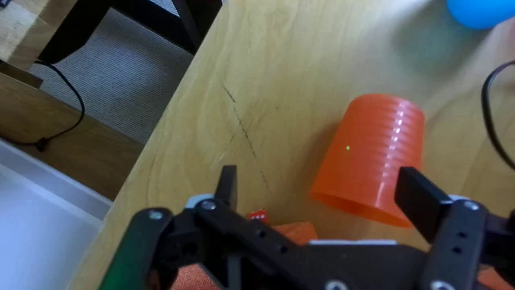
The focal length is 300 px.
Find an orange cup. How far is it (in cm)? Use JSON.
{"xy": [368, 157], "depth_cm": 19.6}
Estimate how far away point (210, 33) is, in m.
0.273
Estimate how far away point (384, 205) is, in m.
0.182
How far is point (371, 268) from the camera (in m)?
0.085
